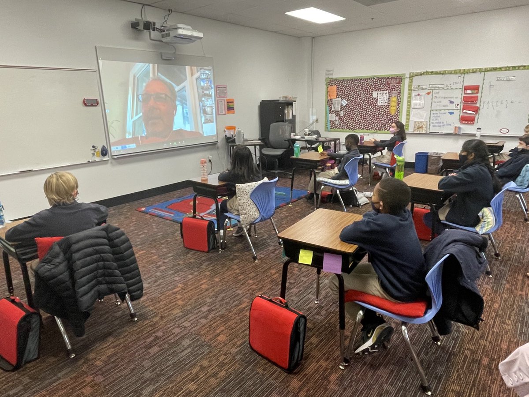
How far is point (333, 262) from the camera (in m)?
1.86
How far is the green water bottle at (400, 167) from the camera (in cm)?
360.0
